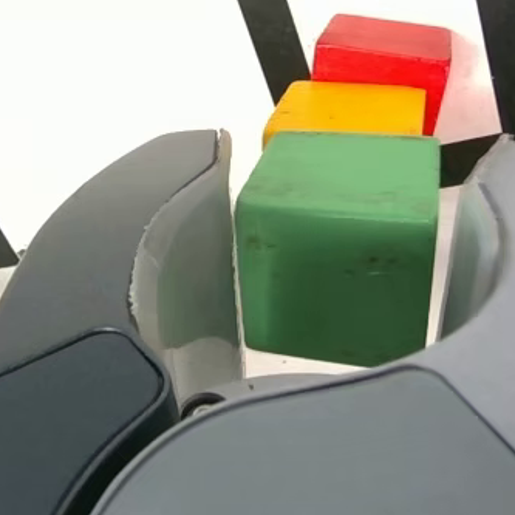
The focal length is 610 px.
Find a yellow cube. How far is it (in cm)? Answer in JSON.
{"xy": [311, 107], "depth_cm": 17.2}
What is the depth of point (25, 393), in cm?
6.8
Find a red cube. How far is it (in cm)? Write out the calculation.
Position in the image: (359, 50)
Endpoints: (316, 52), (445, 84)
Apparent size = sqrt((445 - 316)**2 + (84 - 52)**2) = 133 px
Actual size ~ 3.9 cm
Depth = focal length * actual size / apparent size = 610 * 3.9 / 133 = 17.9 cm
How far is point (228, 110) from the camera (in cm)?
24.8
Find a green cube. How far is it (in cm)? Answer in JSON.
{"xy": [334, 225], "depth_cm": 10.4}
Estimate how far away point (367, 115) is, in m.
0.165
